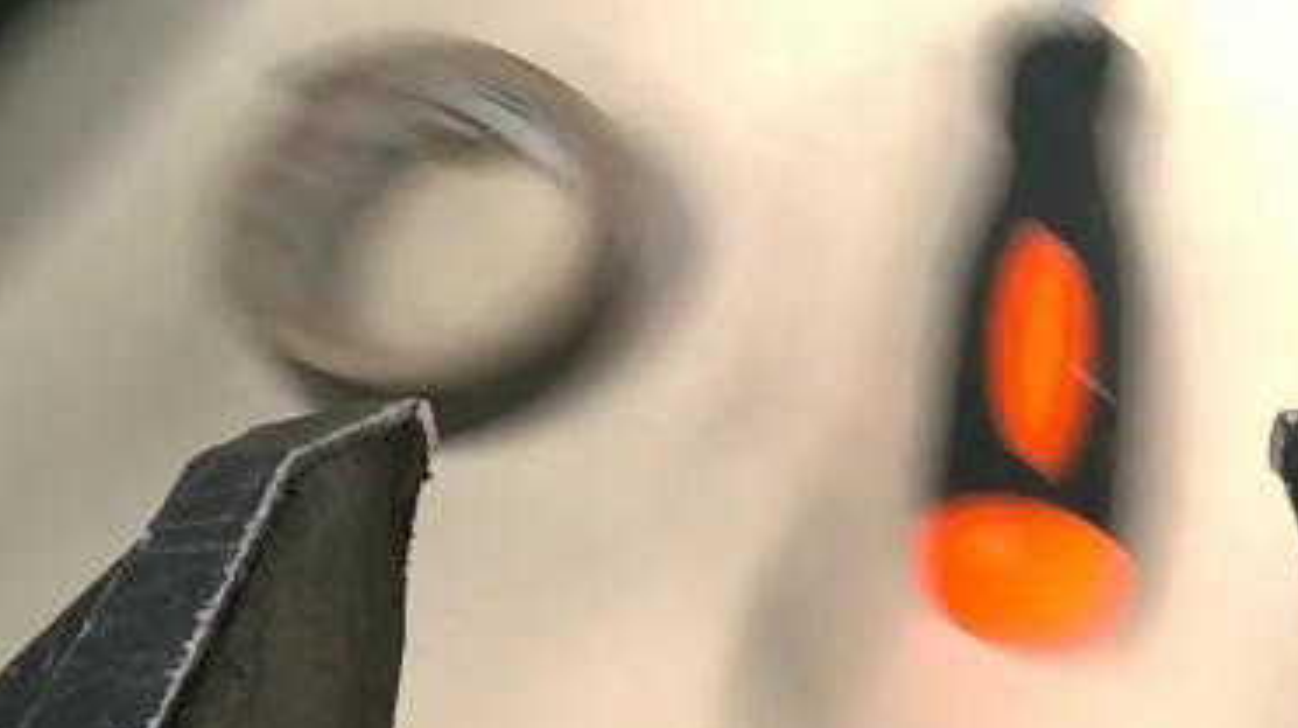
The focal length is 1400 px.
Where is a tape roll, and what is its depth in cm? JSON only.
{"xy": [397, 106], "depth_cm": 18.4}
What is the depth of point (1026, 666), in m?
0.159
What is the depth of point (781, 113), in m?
0.194
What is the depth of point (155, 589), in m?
0.066
